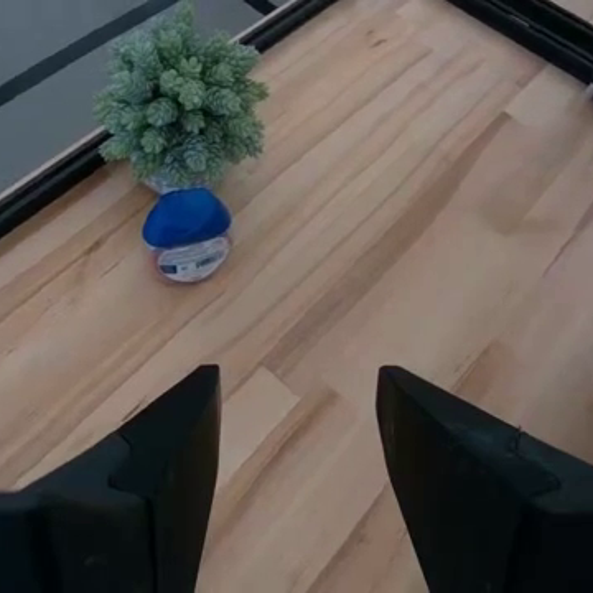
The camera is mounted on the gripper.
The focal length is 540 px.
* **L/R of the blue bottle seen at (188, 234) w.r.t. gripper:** Left.
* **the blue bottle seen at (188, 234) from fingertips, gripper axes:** Left: 62 mm, down: 36 mm, forward: 304 mm.
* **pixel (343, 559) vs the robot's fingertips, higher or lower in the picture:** Lower.
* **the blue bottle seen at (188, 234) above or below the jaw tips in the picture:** Above.
